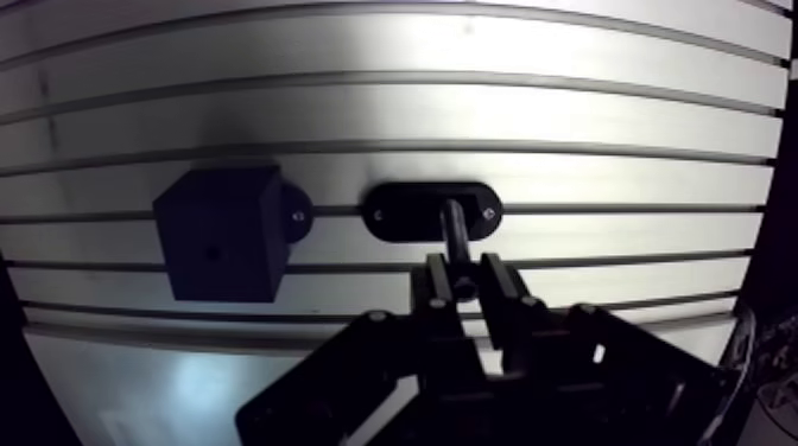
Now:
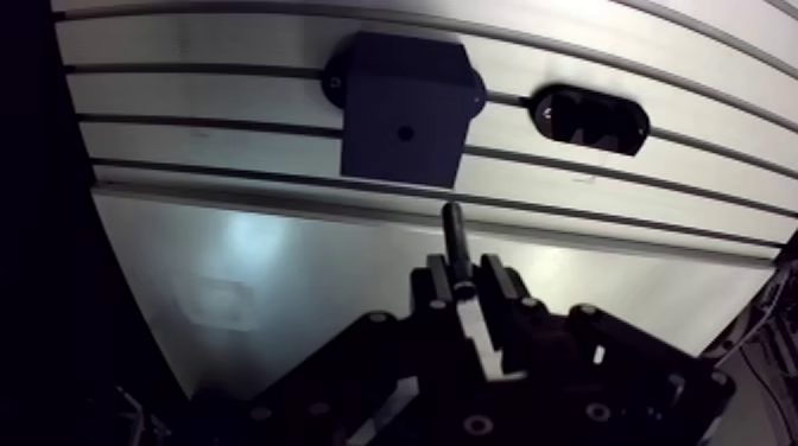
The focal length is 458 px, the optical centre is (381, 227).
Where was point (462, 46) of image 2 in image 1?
[277, 167]
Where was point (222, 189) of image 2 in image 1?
[123, 328]
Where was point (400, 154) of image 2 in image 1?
[217, 276]
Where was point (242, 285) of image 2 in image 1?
[161, 420]
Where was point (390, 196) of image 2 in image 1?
[262, 325]
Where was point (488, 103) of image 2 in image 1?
[316, 218]
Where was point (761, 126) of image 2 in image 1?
[652, 166]
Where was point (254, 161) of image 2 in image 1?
[140, 301]
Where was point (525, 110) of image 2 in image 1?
[359, 218]
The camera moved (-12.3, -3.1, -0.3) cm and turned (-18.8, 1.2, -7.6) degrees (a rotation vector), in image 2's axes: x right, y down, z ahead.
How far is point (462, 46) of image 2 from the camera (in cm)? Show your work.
In image 1: (277, 167)
Lens distortion: too large to triangulate
Depth ≈ 29.1 cm
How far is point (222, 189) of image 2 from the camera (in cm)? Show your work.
In image 1: (123, 328)
Lens distortion: too large to triangulate
Depth ≈ 39.7 cm
